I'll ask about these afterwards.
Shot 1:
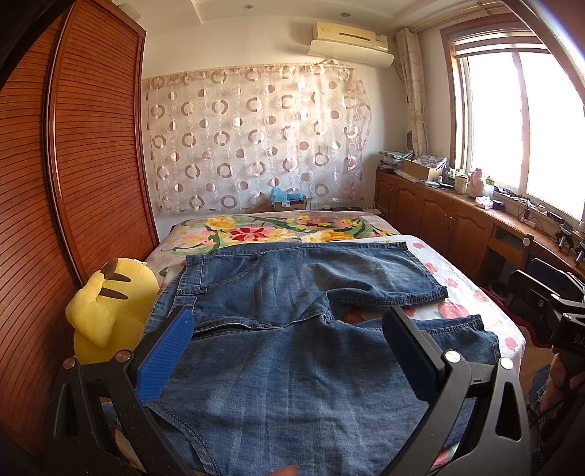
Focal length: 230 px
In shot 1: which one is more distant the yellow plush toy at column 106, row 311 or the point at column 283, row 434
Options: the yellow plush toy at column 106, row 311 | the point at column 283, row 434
the yellow plush toy at column 106, row 311
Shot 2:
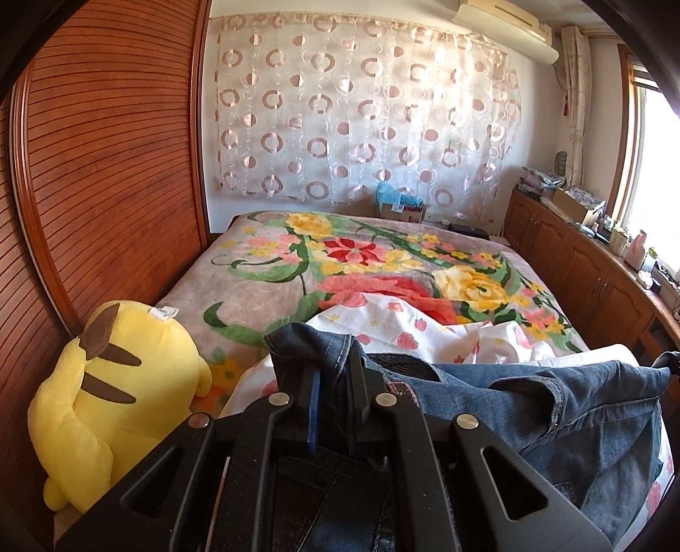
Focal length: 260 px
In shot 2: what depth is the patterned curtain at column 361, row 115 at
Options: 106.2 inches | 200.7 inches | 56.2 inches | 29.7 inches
56.2 inches
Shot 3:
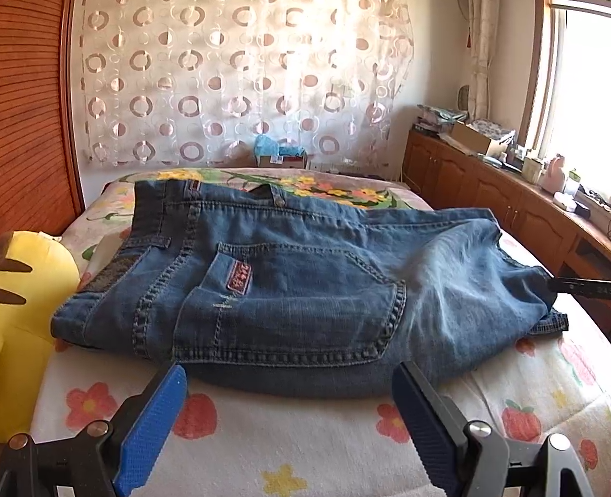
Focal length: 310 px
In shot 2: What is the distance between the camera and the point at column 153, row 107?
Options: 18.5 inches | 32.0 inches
18.5 inches
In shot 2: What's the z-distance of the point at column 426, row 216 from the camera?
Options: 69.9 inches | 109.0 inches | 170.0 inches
69.9 inches
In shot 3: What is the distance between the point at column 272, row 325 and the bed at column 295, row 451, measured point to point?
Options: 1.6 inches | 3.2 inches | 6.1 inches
3.2 inches
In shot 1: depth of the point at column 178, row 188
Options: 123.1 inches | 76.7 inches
76.7 inches
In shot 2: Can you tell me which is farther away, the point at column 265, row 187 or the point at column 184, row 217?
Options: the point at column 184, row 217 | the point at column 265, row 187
the point at column 265, row 187
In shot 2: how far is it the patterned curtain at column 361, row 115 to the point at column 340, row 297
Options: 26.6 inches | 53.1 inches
53.1 inches
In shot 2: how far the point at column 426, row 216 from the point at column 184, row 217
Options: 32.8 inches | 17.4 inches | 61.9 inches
61.9 inches
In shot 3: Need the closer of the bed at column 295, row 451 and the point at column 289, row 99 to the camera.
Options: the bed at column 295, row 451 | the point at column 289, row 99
the bed at column 295, row 451
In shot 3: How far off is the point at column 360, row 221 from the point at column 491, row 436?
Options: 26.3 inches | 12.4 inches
12.4 inches
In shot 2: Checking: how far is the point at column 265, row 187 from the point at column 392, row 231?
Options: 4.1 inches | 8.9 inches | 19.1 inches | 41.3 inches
41.3 inches
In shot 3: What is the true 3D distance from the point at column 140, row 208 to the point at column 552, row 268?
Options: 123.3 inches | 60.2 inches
60.2 inches
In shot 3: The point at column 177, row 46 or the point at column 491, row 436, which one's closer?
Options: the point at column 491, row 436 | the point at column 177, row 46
the point at column 491, row 436
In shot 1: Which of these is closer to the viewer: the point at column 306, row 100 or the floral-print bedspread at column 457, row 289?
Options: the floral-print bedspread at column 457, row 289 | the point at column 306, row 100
the floral-print bedspread at column 457, row 289
